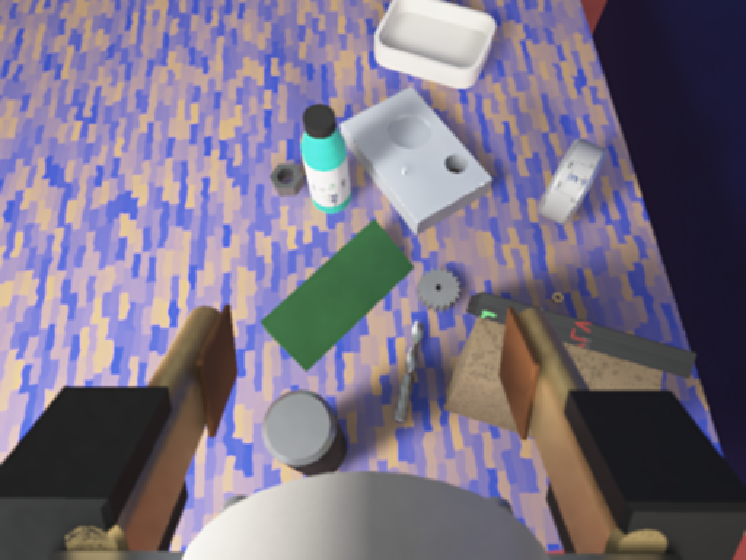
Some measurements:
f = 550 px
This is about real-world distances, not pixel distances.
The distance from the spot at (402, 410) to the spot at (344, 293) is 12.9 centimetres.
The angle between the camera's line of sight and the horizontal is 67°.
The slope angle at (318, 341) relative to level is 29°.
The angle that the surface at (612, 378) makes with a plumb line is 90°.
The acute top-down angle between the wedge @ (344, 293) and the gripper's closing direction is 46°.
